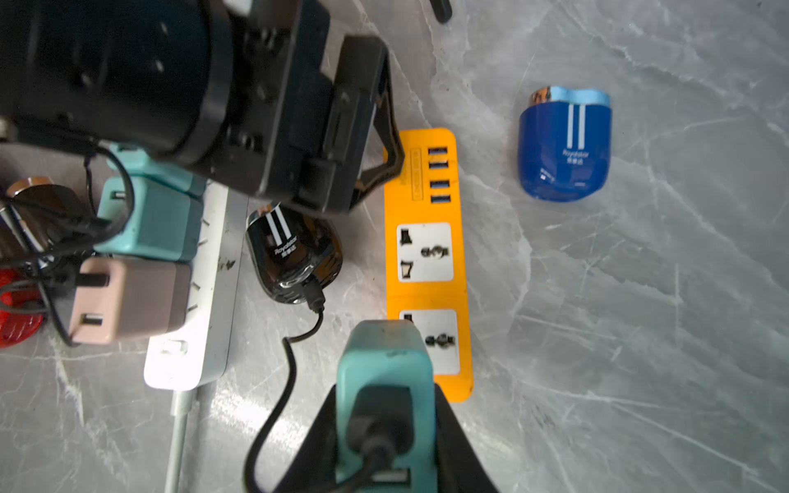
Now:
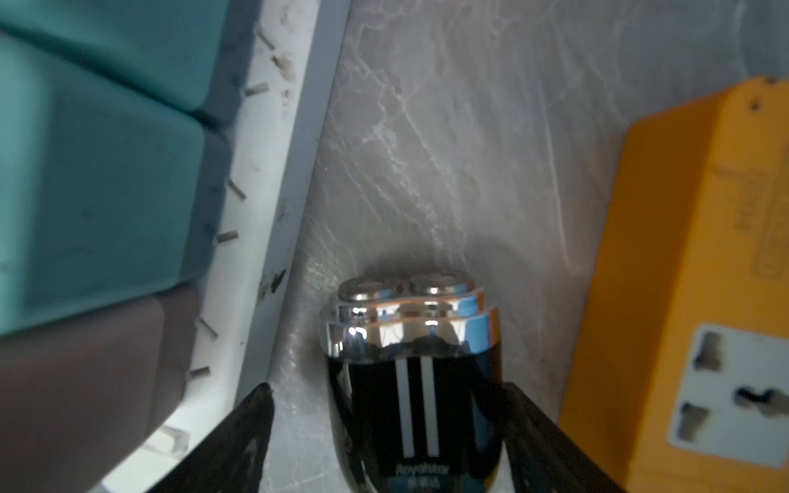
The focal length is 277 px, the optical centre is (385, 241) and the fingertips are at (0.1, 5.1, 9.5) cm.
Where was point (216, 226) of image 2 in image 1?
[198, 239]
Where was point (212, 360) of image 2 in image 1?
[198, 300]
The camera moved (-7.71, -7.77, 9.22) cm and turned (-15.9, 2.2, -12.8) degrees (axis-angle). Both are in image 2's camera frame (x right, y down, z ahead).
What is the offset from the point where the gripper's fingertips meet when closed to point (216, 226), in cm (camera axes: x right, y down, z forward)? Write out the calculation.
In image 1: (198, 239)
Lens distortion: small
With the camera's turn undone = (198, 239) rotated by (15.9, -2.2, 12.8) degrees = (184, 112)
Parallax in y = 112 − 226 = -114 px
Pixels from centre = 112 − 241 = -129 px
Depth = (focal length × move down − pixels from centre × move ahead) / parallax = (277 × (-7.77) − (-129) × 9.22) / (-114) = (-2152.29 − (-1189.38)) / (-114) = -962.91 / (-114) = 8.4 cm
Right of the camera = (x − centre x) × depth / focal length = (216 − 385) × 8.4 / 277 = -5.1 cm
Down from the camera = (y − centre y) × depth / focal length = (226 − 241) × 8.4 / 277 = -0.5 cm
From the fingertips = (right, down, depth) − fingertips = (-5.1, -0.5, 8.4) − (0.1, 5.1, 9.5) = (-5.2, -5.6, -1.1) cm
Is that point where the fingertips would close? no
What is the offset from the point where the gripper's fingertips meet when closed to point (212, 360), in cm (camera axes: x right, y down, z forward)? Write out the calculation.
In image 1: (198, 300)
Lens distortion: small
With the camera's turn undone = (198, 300) rotated by (15.9, -2.2, 12.8) degrees = (182, 178)
Parallax in y = 178 − 360 = -182 px
Pixels from centre = 178 − 241 = -63 px
Depth = (focal length × move down − pixels from centre × move ahead) / parallax = (277 × (-7.77) − (-63) × 9.22) / (-182) = (-2152.29 − (-580.86)) / (-182) = -1571.43 / (-182) = 8.6 cm
Right of the camera ≈ -5.4 cm
Down from the camera ≈ 3.5 cm
From the fingertips = (right, down, depth) − fingertips = (-5.4, 3.5, 8.6) − (0.1, 5.1, 9.5) = (-5.5, -1.6, -0.9) cm
Is that point where the fingertips would close? no
